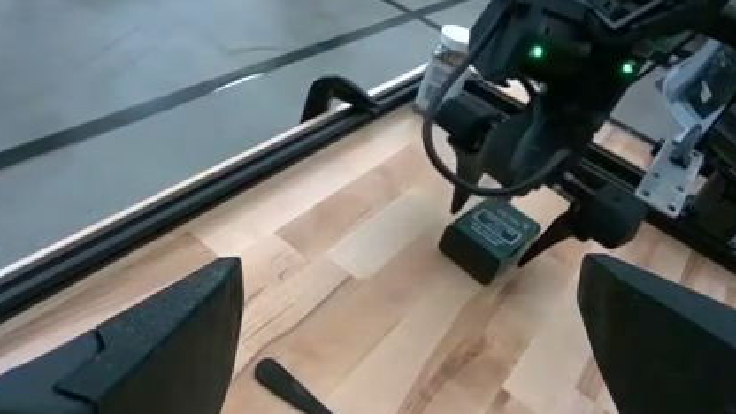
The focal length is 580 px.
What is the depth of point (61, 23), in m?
2.318
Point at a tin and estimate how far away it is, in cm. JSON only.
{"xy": [496, 234], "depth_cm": 50.9}
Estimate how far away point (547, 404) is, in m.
0.421
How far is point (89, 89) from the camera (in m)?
2.027
